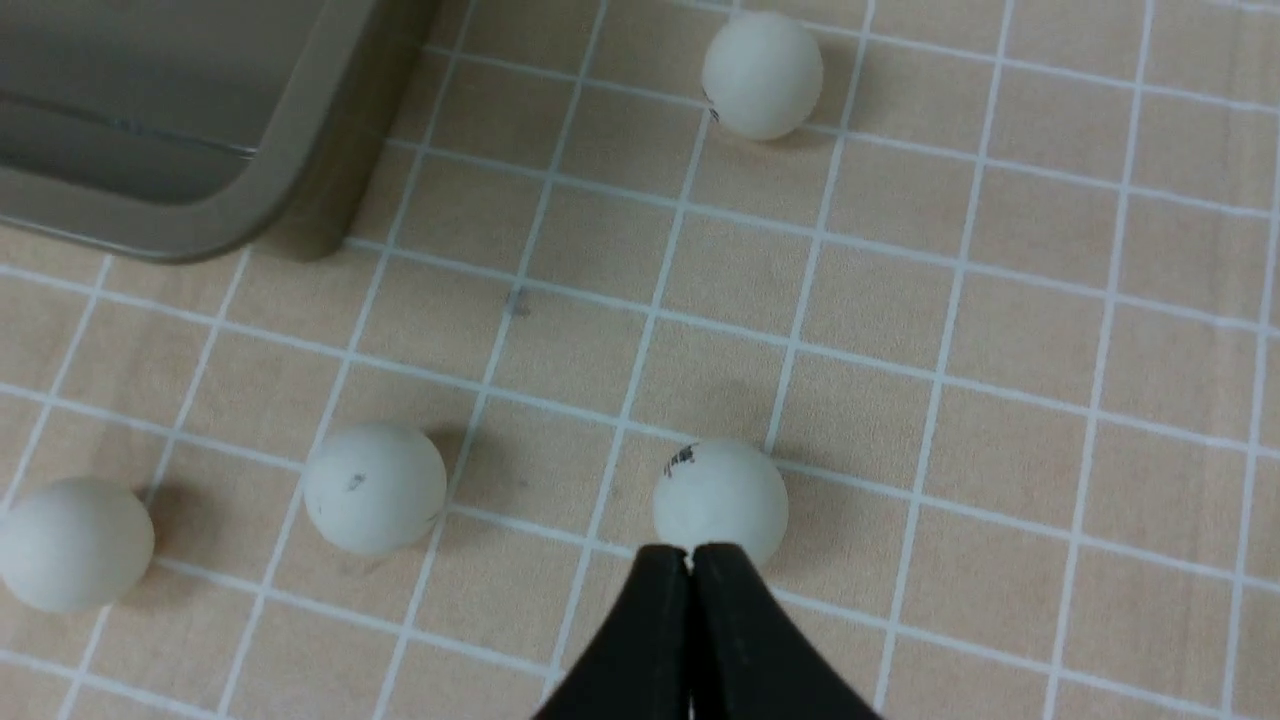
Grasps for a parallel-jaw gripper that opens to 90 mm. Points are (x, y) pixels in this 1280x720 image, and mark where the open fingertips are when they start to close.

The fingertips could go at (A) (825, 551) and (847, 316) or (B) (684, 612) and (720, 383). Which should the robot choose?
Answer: B

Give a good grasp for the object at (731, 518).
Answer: [[708, 583], [737, 416]]

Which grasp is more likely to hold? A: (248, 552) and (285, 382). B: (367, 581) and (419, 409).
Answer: B

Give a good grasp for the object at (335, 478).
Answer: [[349, 587], [435, 401]]

